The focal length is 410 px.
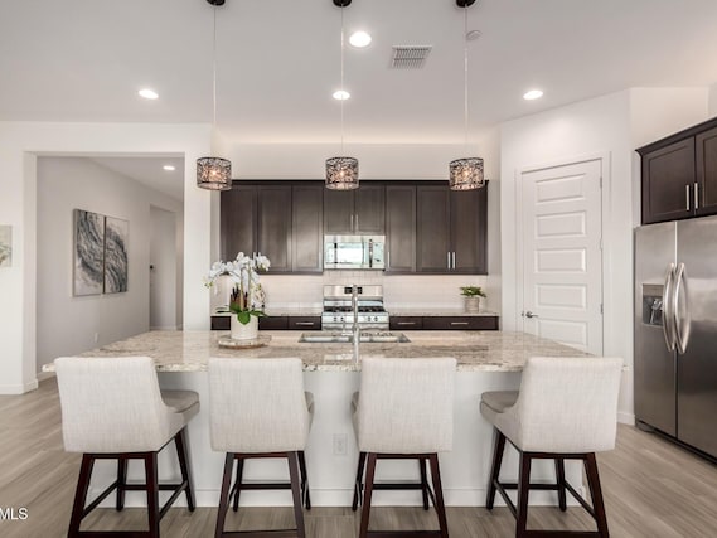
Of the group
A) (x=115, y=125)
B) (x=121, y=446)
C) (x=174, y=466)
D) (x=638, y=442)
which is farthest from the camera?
(x=115, y=125)

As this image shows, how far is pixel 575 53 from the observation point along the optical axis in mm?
3103

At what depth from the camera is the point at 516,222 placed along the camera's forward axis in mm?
4410

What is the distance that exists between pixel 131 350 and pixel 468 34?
2.91 m

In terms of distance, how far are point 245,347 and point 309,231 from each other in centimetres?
263

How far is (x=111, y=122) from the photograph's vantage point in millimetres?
4265

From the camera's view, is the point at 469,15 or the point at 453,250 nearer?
the point at 469,15

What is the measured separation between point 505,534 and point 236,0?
3306mm

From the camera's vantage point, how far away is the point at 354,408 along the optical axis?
7.13 feet

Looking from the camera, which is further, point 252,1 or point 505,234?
point 505,234

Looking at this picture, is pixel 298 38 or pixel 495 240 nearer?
pixel 298 38

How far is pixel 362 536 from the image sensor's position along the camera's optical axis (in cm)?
186

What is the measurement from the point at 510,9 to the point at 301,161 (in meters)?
3.08

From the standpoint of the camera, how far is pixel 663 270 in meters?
3.33

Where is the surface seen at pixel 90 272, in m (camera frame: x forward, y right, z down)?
(5.67, -3.78, 0.05)

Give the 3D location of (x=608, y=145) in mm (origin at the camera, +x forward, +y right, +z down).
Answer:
(3865, 2267, -1125)

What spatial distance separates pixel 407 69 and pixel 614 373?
2584 millimetres

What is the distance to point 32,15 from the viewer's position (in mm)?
2483

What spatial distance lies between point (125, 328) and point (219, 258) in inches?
123

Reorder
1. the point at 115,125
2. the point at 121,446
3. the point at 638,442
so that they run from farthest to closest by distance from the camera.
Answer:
1. the point at 115,125
2. the point at 638,442
3. the point at 121,446

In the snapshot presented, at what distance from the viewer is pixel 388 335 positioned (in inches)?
113

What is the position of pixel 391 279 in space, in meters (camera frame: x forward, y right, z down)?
(5.21, 0.41, 0.13)

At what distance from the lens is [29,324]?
4.44 metres
